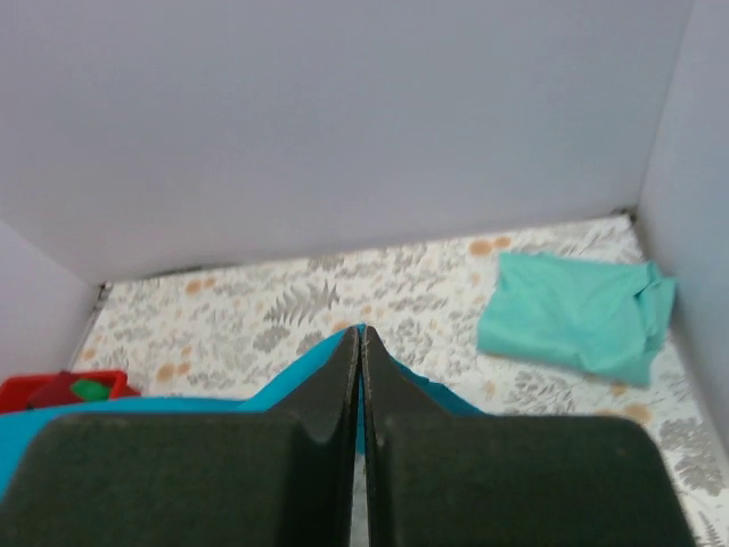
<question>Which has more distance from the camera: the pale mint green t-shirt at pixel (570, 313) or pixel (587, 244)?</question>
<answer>Pixel (587, 244)</answer>
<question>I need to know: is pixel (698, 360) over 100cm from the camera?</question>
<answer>Nope</answer>
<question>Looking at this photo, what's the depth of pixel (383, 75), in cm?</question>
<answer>~62.4cm</answer>
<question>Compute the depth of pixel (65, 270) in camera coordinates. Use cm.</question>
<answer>~102.7cm</answer>
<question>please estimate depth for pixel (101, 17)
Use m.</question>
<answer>~0.589m</answer>
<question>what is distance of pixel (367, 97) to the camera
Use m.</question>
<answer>~0.653m</answer>
